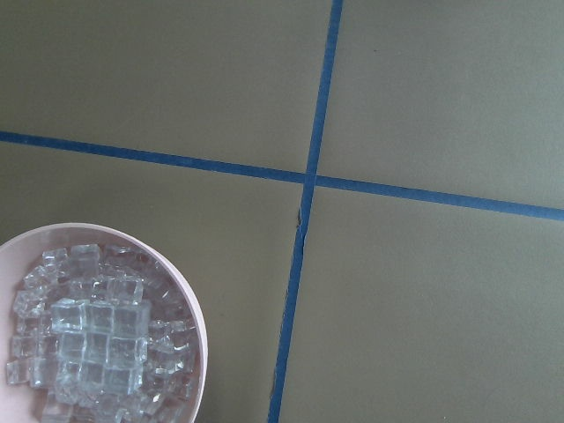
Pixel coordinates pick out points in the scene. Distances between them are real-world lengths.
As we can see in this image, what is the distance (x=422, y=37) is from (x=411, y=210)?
0.167 m

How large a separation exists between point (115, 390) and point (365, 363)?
0.217 metres

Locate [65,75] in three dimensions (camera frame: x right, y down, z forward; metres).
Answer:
(-0.222, -0.138, 0.416)

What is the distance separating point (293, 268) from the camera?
15.19 inches

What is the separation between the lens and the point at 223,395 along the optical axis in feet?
1.255

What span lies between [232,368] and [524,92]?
1.239 feet

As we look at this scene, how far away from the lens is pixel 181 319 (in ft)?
1.103

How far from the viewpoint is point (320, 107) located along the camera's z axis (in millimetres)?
394

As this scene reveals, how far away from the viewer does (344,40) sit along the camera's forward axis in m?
0.397

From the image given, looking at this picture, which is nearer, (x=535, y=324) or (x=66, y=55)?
(x=535, y=324)

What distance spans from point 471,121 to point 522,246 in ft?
0.409

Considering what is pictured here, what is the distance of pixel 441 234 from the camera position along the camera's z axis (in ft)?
1.241

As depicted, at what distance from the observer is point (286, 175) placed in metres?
0.392

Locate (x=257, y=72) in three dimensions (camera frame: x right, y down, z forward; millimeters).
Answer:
(-25, -135, 401)

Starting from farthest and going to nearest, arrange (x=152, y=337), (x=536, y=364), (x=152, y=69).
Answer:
(x=152, y=69) → (x=536, y=364) → (x=152, y=337)

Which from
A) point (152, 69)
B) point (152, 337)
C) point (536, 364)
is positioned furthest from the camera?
point (152, 69)

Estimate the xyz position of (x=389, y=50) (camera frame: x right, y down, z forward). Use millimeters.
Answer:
(102, -154, 393)

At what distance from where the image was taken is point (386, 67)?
0.392m

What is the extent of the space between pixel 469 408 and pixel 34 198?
0.461m

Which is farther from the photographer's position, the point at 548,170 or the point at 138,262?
the point at 548,170

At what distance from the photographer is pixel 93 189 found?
1.330 feet

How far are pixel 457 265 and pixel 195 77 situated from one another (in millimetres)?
310

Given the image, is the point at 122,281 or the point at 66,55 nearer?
the point at 122,281
